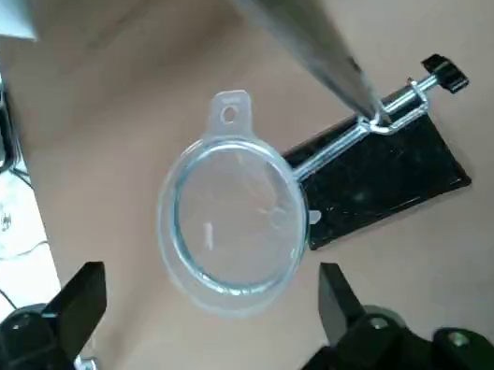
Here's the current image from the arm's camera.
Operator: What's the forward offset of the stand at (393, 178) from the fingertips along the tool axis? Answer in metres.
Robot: 0.29 m.
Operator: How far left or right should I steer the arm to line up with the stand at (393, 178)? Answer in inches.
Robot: 8 in right.
